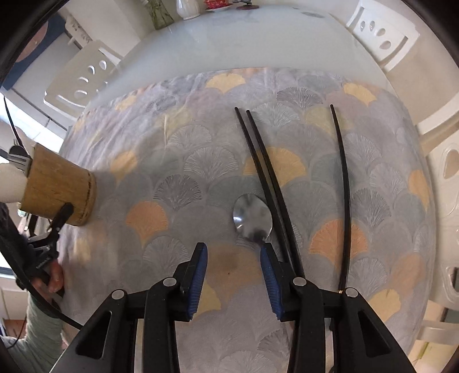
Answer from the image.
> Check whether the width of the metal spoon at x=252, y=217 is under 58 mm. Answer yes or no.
yes
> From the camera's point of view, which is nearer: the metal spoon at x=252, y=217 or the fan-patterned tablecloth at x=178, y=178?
metal spoon
